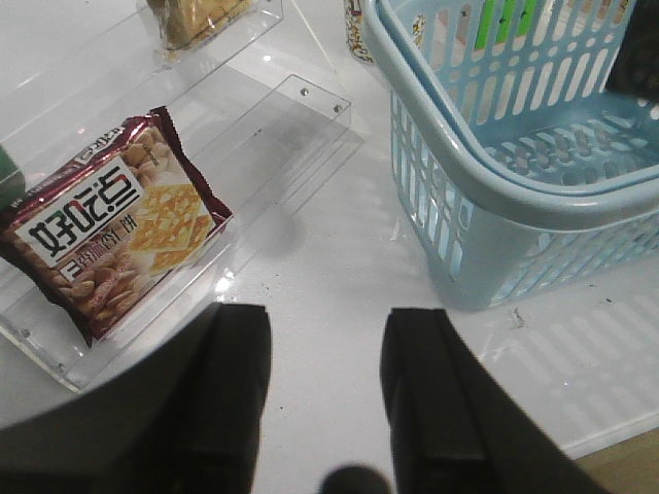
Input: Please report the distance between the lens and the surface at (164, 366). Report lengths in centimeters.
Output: Somewhere near 8.7 centimeters.
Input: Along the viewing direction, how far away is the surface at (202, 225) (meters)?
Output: The camera is 0.419 meters from the surface at (202, 225).
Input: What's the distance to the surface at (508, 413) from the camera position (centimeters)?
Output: 8.0 centimeters, roughly.
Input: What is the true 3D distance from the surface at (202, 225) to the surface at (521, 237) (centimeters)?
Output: Somewhere around 25.0 centimeters.
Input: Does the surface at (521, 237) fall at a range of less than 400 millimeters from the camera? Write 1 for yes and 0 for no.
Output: 1
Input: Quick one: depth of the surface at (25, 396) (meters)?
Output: Roughly 0.379 meters from the viewpoint.
